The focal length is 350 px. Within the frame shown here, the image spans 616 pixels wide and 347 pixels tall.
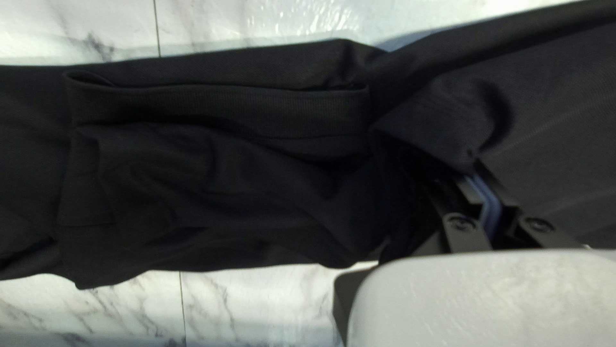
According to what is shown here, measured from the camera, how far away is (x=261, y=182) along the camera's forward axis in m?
0.19

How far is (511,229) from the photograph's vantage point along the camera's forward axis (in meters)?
0.11

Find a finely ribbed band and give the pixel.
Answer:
(218, 109)

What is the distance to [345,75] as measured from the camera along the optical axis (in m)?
0.17

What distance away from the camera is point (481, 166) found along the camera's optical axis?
0.450ft

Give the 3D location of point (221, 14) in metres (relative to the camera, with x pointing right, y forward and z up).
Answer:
(-0.040, 0.160, 0.077)

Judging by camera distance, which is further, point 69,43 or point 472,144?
point 69,43

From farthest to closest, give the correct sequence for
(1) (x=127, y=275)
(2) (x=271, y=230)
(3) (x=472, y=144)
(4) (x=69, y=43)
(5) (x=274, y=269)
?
(5) (x=274, y=269) > (1) (x=127, y=275) > (2) (x=271, y=230) > (4) (x=69, y=43) > (3) (x=472, y=144)

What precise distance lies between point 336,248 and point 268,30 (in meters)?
0.14

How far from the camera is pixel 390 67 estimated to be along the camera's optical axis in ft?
0.55

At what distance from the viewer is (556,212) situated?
7.71 inches

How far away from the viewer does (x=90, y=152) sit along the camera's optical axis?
17.7 cm

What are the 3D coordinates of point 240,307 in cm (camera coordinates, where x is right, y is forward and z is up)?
(-7.5, 37.4, -13.6)

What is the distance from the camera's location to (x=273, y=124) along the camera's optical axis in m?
0.18

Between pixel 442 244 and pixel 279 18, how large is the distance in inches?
4.84

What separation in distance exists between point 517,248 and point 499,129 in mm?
66

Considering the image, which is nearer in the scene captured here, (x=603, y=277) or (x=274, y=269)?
(x=603, y=277)

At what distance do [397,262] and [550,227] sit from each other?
6.4 centimetres
